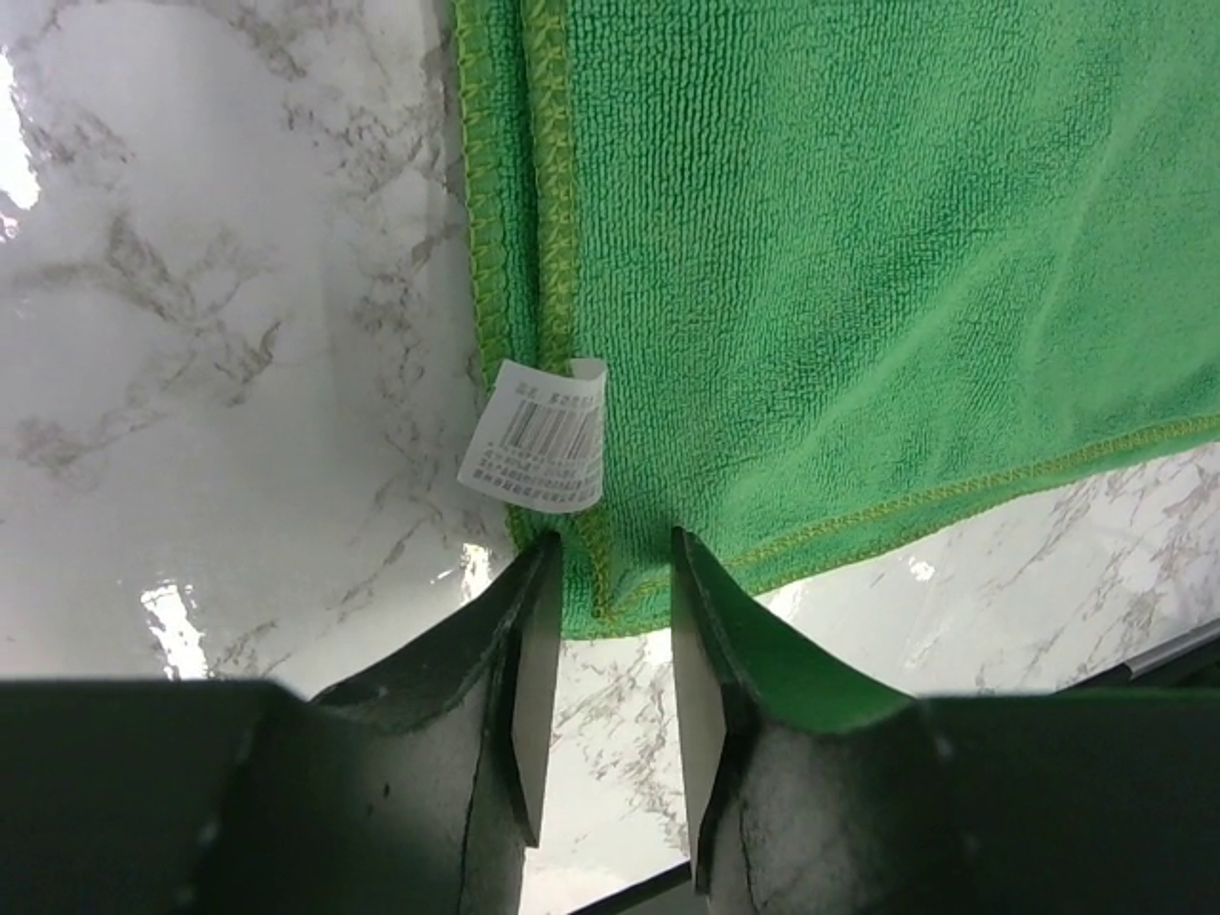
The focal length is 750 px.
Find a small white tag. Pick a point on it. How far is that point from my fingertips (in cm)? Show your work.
Where the fingertips would meet: pixel (612, 554), depth ≈ 14.9 cm
Small white tag: pixel (536, 448), depth ≈ 12.0 cm
Ahead = object depth − fingertip depth = 12.0 − 14.9 = -2.9 cm
Right of the fingertips ≈ -1.2 cm
Down from the fingertips ≈ -2.0 cm
Distance = √(ahead² + right² + down²) = √((-2.9)² + (-1.2)² + (-2.0)²) = 3.7 cm
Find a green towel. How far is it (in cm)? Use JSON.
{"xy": [883, 256], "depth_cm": 14.1}
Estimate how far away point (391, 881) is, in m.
0.052
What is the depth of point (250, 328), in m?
0.105
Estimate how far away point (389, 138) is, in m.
0.100
